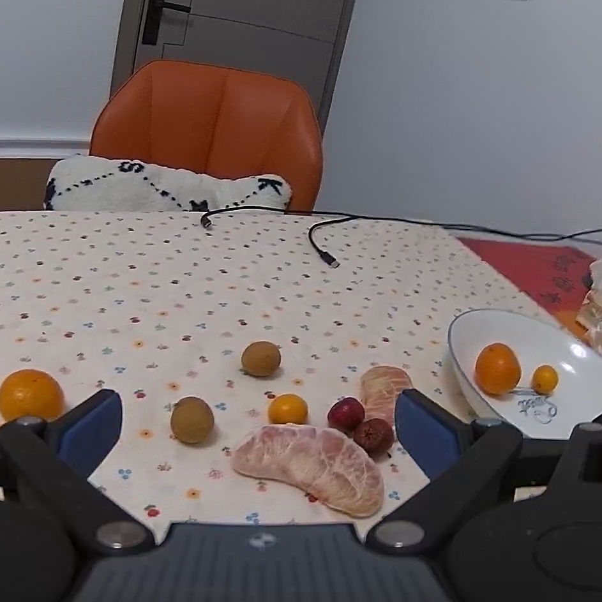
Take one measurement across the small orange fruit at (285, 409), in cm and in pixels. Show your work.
Physical size ~ 2.6 cm
Endpoints: (267, 409), (308, 409)
Size in the image = 308 - 267 = 41 px
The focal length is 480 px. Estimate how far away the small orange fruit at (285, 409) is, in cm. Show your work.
Depth = focal length * physical size / size in the image = 480 * 2.6 / 41 = 30.4 cm
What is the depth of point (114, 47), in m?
1.461
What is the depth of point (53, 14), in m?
1.314
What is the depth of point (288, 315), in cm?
41.8
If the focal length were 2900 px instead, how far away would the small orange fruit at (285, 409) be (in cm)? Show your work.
Depth = focal length * physical size / size in the image = 2900 * 2.6 / 41 = 183.9 cm
